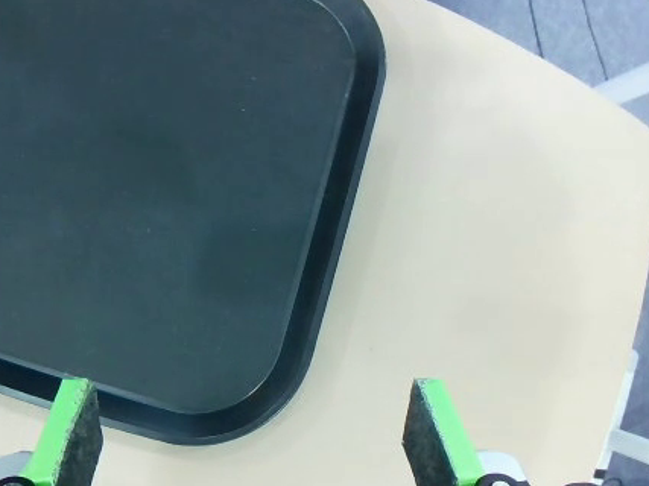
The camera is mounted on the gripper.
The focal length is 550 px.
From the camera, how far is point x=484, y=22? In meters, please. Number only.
1.348
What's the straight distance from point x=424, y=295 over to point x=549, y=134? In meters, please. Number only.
0.138
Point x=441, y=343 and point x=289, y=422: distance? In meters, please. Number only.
0.097
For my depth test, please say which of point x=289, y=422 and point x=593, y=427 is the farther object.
point x=593, y=427
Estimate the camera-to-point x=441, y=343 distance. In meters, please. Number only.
0.306
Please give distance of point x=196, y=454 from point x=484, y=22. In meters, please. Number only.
1.380
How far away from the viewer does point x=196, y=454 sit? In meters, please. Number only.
0.268
